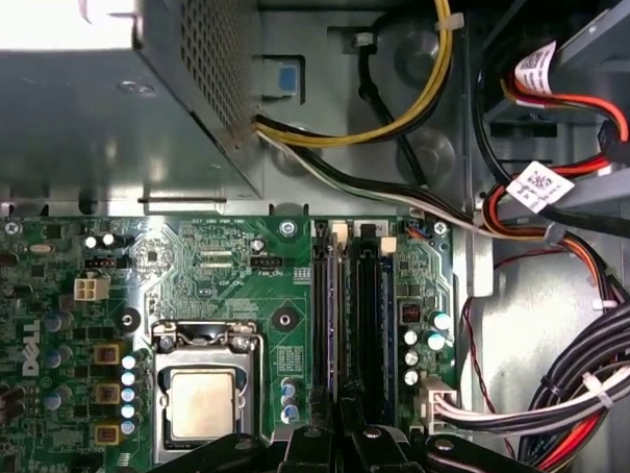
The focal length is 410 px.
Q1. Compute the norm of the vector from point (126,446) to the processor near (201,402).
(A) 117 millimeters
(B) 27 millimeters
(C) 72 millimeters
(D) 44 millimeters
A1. (D)

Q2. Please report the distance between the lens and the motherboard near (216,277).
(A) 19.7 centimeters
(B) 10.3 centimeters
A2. (A)

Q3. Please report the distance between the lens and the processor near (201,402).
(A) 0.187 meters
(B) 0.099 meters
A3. (A)

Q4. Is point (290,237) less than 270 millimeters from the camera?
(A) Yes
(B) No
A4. (A)

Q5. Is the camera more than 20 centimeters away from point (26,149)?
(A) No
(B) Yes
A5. (A)

